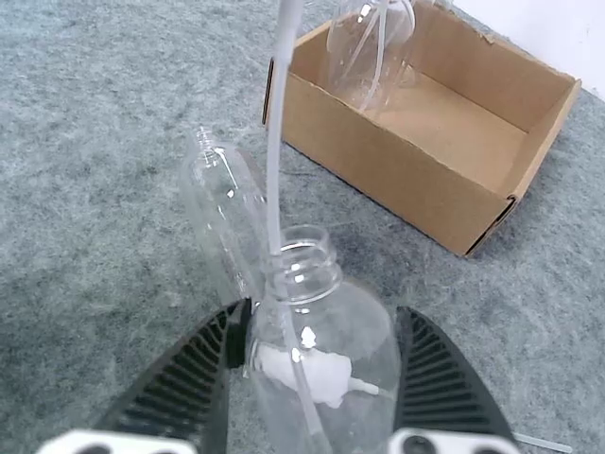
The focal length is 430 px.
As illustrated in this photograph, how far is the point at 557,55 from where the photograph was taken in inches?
15.51

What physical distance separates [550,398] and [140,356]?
0.631 ft

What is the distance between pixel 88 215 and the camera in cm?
21.0

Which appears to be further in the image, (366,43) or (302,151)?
(302,151)

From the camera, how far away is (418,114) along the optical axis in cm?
31.3

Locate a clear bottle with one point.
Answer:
(317, 331)

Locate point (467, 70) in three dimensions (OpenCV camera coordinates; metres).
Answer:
(0.117, -0.119, 0.324)

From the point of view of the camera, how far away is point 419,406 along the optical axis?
0.278ft

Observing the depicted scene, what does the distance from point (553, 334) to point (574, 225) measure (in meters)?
0.087

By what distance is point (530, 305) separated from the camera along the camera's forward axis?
0.773ft

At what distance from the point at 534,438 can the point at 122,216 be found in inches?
8.77

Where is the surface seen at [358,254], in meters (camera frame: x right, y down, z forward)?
(0.025, 0.015, 0.232)

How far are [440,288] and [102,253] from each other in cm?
17.2

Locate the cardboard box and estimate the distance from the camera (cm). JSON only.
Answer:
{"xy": [416, 180], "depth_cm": 22.4}

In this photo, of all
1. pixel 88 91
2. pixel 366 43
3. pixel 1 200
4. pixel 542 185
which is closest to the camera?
pixel 1 200

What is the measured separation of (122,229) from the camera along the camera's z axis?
20.9cm

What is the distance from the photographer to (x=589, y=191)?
0.302 meters

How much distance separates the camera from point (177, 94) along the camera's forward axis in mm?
273
